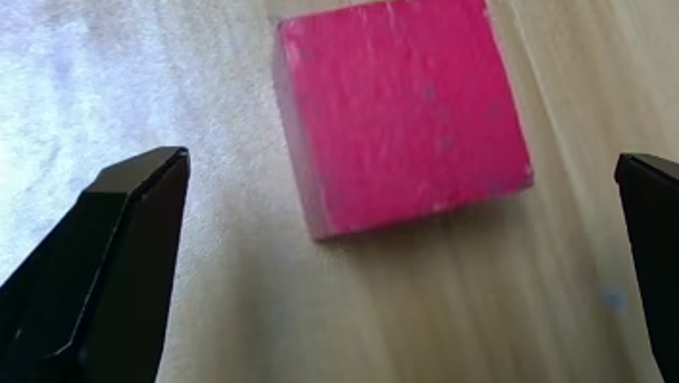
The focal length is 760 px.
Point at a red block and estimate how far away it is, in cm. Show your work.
Pixel: (395, 97)
Edges: (373, 2), (424, 214)
Size in the image = √((424 − 373)² + (214 − 2)²) = 218 px
Real size ≈ 3.9 cm
Distance = focal length × real size ÷ size in the image = 760 × 3.9 ÷ 218 = 13.6 cm
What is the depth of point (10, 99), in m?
0.167
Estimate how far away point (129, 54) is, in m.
0.172
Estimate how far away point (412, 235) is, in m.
0.173
